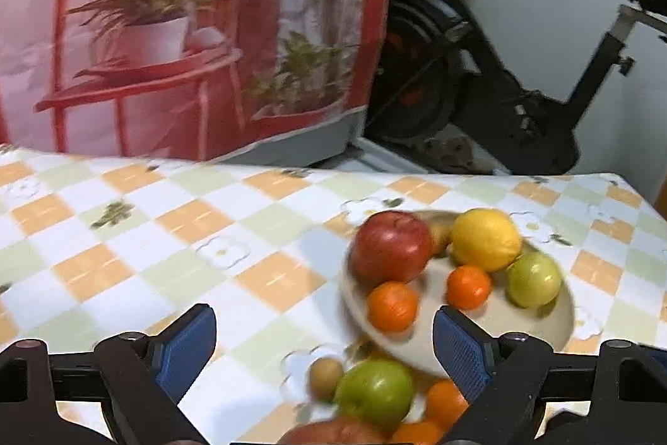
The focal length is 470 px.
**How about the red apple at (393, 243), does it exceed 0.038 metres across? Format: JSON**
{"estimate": true}

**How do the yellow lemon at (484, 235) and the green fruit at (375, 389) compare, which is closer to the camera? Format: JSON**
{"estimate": "green fruit"}

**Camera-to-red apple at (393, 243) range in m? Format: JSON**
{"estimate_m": 0.338}

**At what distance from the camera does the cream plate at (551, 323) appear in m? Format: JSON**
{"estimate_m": 0.342}

